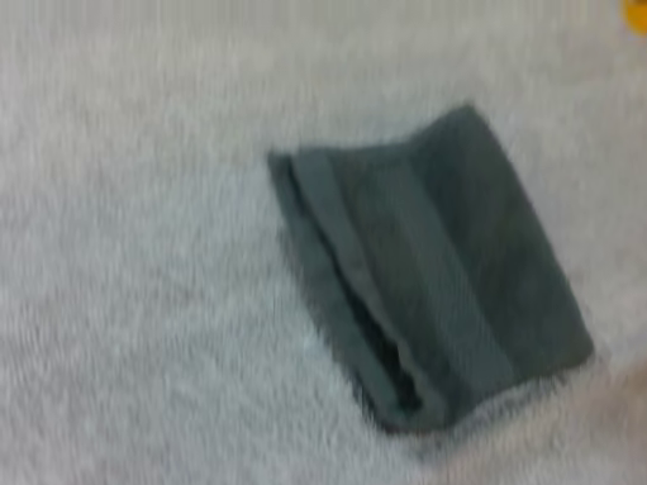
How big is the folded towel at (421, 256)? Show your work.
Actual size ≈ 14.3 cm
Endpoints: (369, 147), (488, 397)
Size in pixels = √((488 - 369)² + (397 - 147)²) = 277 px
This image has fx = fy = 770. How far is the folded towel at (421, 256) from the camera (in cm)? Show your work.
Distance from the camera = focal length · actual size / size in pixels = 770 · 14.3 / 277 = 39.8 cm
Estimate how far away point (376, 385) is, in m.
0.363
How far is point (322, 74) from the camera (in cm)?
40.1
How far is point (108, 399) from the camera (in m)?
0.302
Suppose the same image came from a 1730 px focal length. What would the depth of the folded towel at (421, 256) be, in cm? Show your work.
Distance from the camera = focal length · actual size / size in pixels = 1730 · 14.3 / 277 = 89.3 cm
